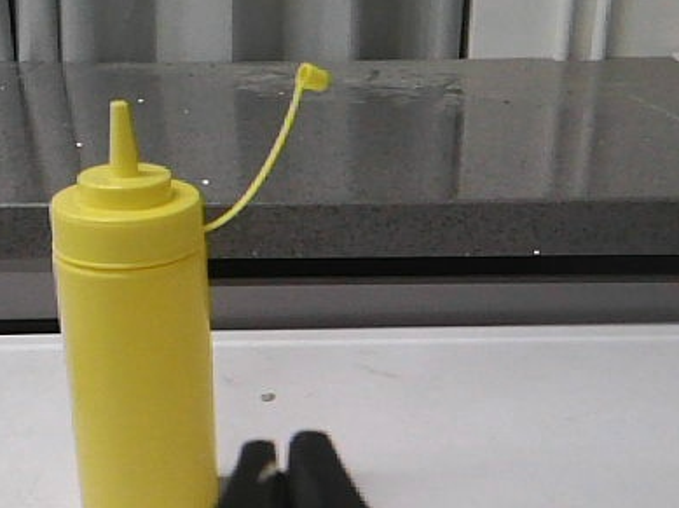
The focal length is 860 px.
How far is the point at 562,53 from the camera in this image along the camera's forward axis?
3.678 feet

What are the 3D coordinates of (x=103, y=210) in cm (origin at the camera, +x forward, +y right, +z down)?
(33.1, -9.2, -1.7)

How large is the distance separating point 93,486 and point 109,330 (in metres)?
0.082

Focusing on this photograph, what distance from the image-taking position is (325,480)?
3.84 inches

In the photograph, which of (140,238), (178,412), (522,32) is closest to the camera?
(140,238)

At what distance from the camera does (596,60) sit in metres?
1.110

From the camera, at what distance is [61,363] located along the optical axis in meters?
0.554

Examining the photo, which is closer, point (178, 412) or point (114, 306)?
point (114, 306)

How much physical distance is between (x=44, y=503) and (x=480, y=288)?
32.7 centimetres

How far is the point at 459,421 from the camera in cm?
50.2

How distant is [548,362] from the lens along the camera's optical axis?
57.1cm

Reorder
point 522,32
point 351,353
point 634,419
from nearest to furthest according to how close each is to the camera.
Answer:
point 634,419
point 351,353
point 522,32

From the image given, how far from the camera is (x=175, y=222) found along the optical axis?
1.095 feet

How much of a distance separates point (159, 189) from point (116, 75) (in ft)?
2.327

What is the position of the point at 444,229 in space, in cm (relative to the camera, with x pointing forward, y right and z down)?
(58.1, 7.0, -1.6)

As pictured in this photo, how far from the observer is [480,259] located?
0.614 metres

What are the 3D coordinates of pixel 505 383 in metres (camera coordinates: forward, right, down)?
(0.543, 0.103, 0.081)

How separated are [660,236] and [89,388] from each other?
40.4cm

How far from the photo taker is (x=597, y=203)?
58.2 centimetres

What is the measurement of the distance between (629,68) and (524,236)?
55.0 centimetres

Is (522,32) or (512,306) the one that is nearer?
(512,306)

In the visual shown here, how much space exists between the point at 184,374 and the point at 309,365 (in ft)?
0.687

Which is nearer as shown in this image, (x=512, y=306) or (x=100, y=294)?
(x=100, y=294)
